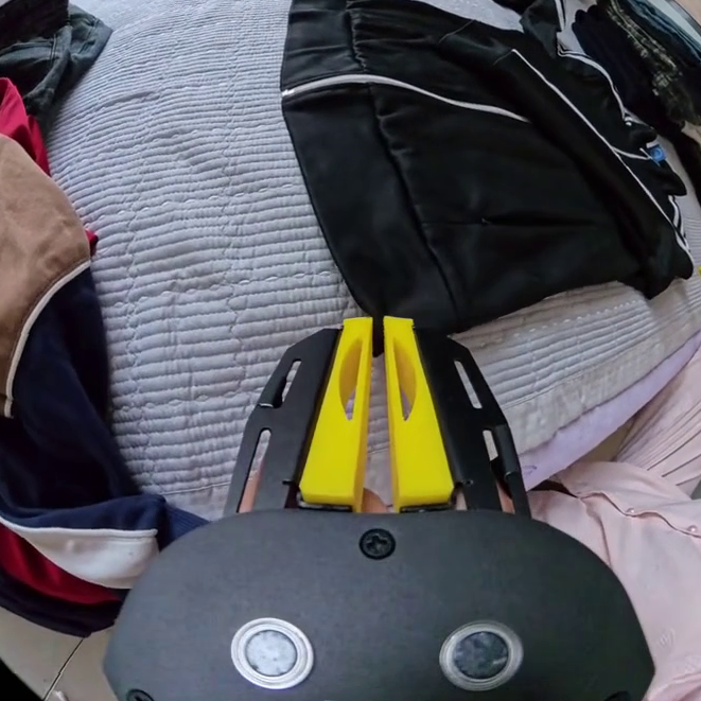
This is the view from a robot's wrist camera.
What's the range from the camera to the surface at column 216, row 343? 18.8cm
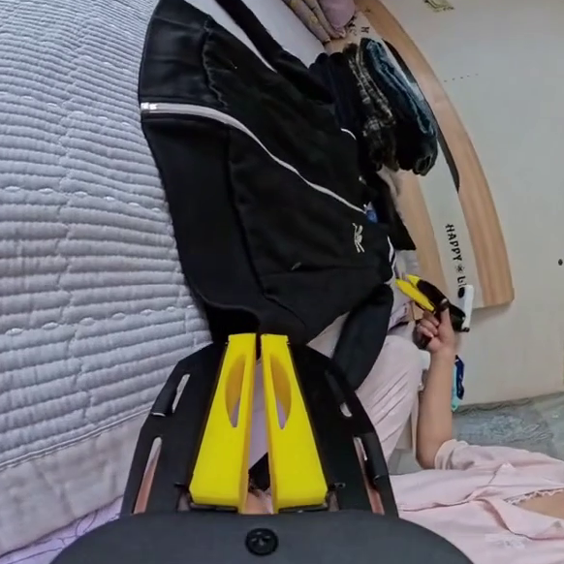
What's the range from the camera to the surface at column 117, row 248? 12.1cm
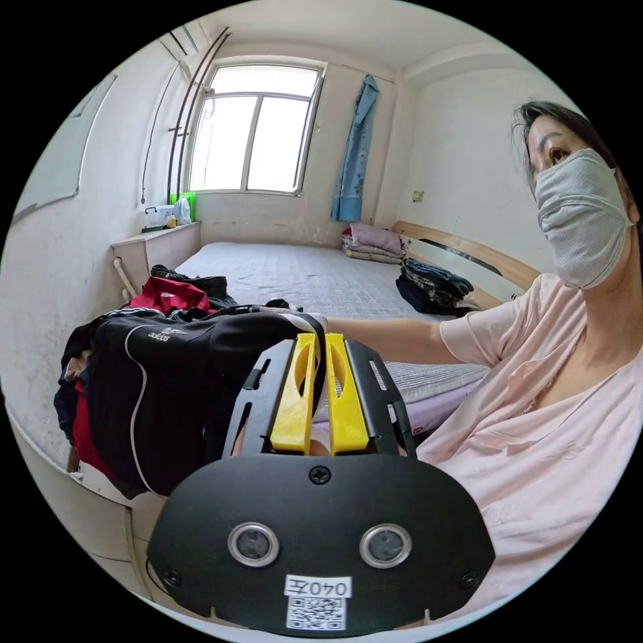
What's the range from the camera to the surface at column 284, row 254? 183.6cm
